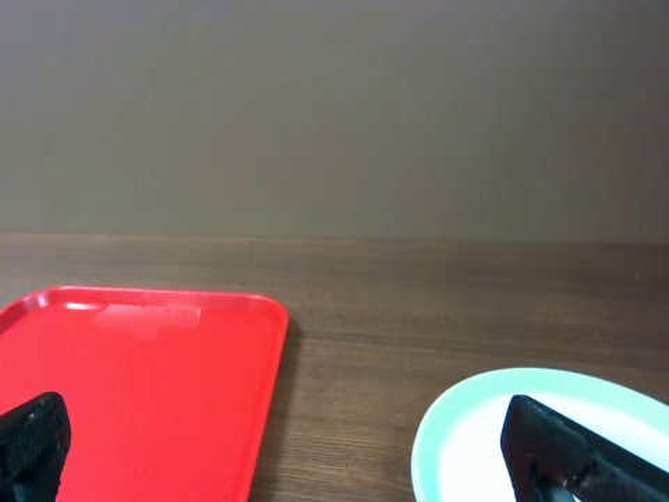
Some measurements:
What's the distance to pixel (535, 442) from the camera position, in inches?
It's about 3.4 inches away.

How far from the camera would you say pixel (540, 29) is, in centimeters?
Estimated at 52.1 centimeters.

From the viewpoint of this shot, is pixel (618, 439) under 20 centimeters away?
No

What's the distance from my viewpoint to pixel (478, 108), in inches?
22.0 inches.

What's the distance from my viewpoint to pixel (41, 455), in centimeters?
7.9 centimeters or so.

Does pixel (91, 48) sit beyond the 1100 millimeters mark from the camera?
No

